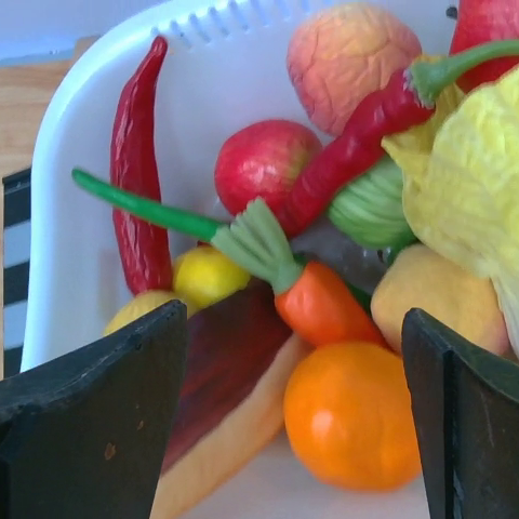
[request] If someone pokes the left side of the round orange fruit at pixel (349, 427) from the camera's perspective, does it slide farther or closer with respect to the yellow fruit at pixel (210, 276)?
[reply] farther
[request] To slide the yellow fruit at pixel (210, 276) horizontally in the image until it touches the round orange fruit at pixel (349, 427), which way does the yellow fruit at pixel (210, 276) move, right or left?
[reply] right
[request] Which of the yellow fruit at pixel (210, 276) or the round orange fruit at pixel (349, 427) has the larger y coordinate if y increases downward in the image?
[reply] the round orange fruit
